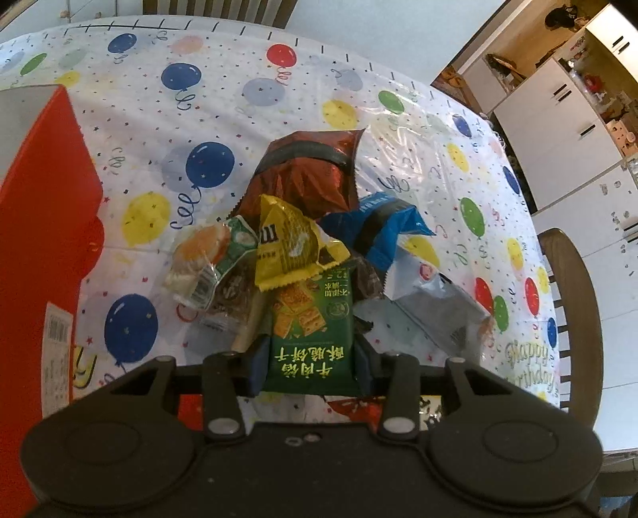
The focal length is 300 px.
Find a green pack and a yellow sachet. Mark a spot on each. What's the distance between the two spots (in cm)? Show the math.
Green pack: pixel (313, 328), depth ≈ 12.8 cm
Yellow sachet: pixel (295, 250), depth ≈ 17.2 cm
Offset in the image plane ≈ 3.8 cm
Depth offset = 17.2 - 12.8 = 4.4 cm
Straight-line distance = sqrt(offset in the image plane^2 + depth offset^2) = sqrt(3.8^2 + 4.4^2) = 5.8 cm
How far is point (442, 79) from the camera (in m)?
2.020
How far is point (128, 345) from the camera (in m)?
0.155
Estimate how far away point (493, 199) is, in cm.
34.5
